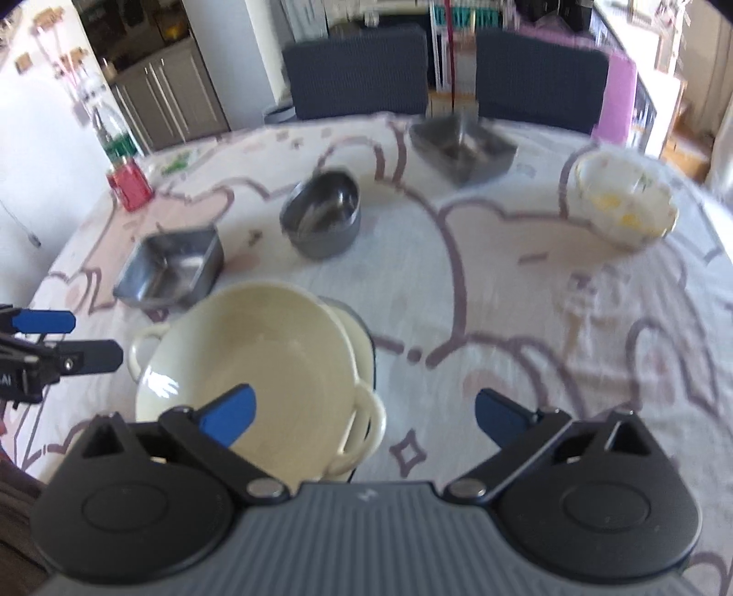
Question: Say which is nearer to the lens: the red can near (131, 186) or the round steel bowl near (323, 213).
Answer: The round steel bowl, by the look of it.

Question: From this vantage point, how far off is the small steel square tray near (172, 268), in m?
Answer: It's roughly 0.403 m from the lens.

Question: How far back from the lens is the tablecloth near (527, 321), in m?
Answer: I'd estimate 0.294 m.

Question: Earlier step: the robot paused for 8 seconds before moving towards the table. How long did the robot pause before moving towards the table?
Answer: 8 seconds

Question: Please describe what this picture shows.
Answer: A two-fingered gripper is over a cartoon-patterned table holding a large cream dish with handles, several metal containers and a white bowl, with dark chairs behind the table.

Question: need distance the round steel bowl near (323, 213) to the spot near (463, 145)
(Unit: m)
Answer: 0.251 m or so.

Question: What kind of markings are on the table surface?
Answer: It has thick, curving cartoon-style outlines on a pale background.

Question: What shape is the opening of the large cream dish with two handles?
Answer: The opening of the cream dish is round.

